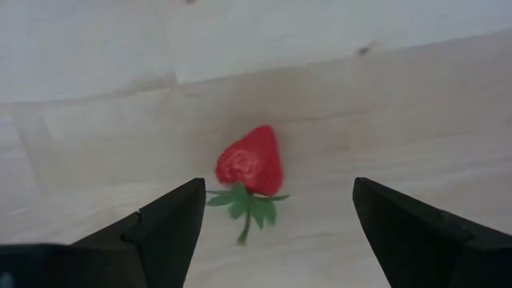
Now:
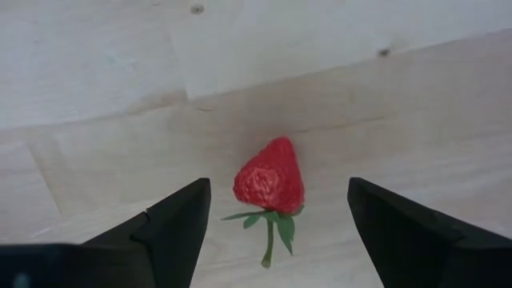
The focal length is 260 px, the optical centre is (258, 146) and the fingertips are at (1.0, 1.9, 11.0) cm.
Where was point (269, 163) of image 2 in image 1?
[250, 148]
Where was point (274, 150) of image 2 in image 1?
[256, 137]
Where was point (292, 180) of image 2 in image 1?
[272, 165]
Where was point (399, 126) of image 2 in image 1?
[376, 120]
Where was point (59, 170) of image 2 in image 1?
[44, 149]
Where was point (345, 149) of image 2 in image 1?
[324, 140]
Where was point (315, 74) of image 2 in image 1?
[298, 68]
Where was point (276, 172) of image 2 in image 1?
[257, 155]
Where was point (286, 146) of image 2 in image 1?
[268, 134]
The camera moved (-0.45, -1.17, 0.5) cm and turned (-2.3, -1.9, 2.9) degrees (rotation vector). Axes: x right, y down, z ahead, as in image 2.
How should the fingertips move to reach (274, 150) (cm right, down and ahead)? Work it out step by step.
In image 1: (256, 137)
Lens distortion: small
With the camera's turn undone = (256, 137) rotated by (2.3, 1.9, -2.9) degrees = (264, 126)
Shift in y = 126 − 150 = -24 px
Pixels from centre = 126 − 146 = -20 px
Depth = (focal length × move down − pixels from centre × move ahead) / shift = (260 × (-1.17) − (-20) × 0.5) / (-24) = (-304.2 − (-10)) / (-24) = -294.2 / (-24) = 12.3 cm
Right of the camera = (x − centre x) × depth / focal length = (274 − 258) × 12.3 / 260 = 0.8 cm
Down from the camera = (y − centre y) × depth / focal length = (150 − 146) × 12.3 / 260 = 0.2 cm
From the fingertips = (right, down, depth) − fingertips = (0.8, 0.2, 12.3) − (1.0, 1.9, 11.0) = (-0.2, -1.7, 1.3) cm
Would the fingertips close on that exact spot? no
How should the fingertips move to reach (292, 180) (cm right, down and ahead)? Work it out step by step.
In image 1: (272, 165)
Lens distortion: small
With the camera's turn undone = (272, 165) rotated by (2.3, 1.9, -2.9) degrees = (281, 154)
Shift in y = 154 − 180 = -26 px
Pixels from centre = 154 − 146 = 8 px
Depth = (focal length × move down − pixels from centre × move ahead) / shift = (260 × (-1.17) − 8 × 0.5) / (-26) = (-304.2 − 4) / (-26) = -308.2 / (-26) = 11.9 cm
Right of the camera = (x − centre x) × depth / focal length = (292 − 258) × 11.9 / 260 = 1.6 cm
Down from the camera = (y − centre y) × depth / focal length = (180 − 146) × 11.9 / 260 = 1.6 cm
From the fingertips = (right, down, depth) − fingertips = (1.6, 1.6, 11.9) − (1.0, 1.9, 11.0) = (0.6, -0.3, 0.9) cm
Would the fingertips close on that exact spot? maybe
